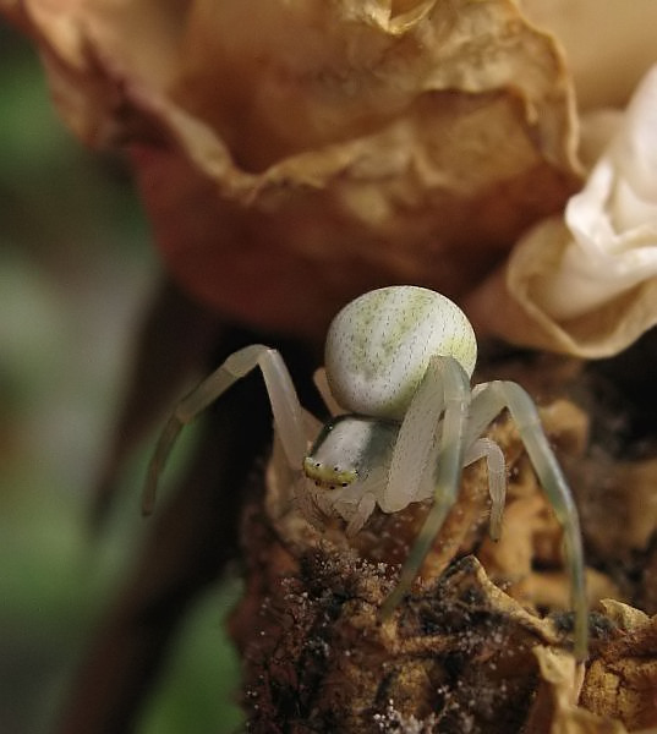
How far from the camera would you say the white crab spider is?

5.8 cm.

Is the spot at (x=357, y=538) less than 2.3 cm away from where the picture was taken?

No.

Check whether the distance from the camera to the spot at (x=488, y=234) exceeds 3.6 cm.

Yes.

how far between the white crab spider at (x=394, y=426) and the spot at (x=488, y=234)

1.3 cm.

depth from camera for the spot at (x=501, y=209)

6.6 cm.

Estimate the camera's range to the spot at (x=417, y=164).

6.4 cm.

